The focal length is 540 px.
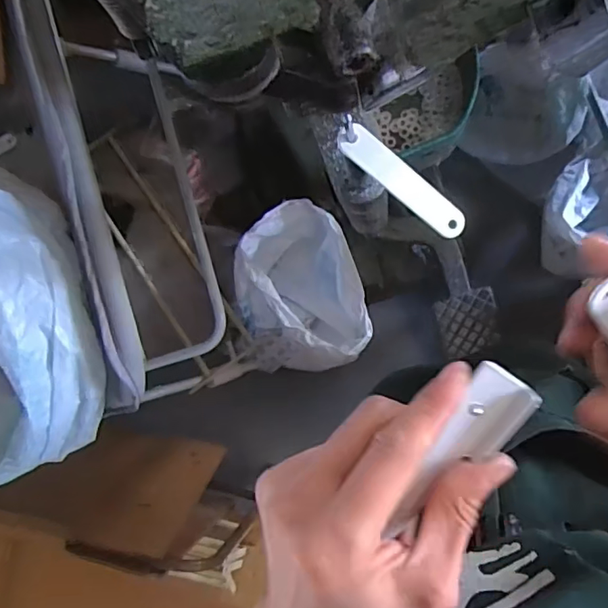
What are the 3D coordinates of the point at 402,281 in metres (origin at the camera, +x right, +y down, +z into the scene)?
(0.224, -0.049, 1.214)

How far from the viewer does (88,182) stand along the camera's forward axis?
1.680 feet

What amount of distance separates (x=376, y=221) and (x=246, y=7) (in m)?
0.33

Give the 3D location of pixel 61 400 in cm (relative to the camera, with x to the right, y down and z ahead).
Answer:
(-22.5, 9.1, 51.6)

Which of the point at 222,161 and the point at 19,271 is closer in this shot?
the point at 19,271

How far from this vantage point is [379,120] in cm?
50.5

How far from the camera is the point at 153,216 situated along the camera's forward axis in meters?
1.28

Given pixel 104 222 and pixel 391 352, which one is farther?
pixel 391 352

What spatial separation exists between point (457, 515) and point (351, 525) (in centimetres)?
5.0

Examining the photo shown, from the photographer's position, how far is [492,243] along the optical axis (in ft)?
4.04

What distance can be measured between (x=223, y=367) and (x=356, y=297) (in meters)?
0.32

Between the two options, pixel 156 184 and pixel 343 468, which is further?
pixel 156 184

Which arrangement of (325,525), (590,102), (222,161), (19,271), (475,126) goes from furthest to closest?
(222,161) → (475,126) → (590,102) → (19,271) → (325,525)

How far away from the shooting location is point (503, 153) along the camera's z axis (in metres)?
1.30

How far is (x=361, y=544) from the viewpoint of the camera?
169 millimetres

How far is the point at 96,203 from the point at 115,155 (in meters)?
0.93

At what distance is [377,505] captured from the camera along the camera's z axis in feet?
0.57

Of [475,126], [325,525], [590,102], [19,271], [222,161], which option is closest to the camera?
[325,525]

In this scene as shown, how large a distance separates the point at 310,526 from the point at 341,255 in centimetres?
93.9

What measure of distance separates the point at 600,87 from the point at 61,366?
4.327ft

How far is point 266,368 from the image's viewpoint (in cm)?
120.9

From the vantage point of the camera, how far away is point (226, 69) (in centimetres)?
15.0

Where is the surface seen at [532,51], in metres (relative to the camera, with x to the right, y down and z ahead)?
(0.496, -0.545, 1.169)
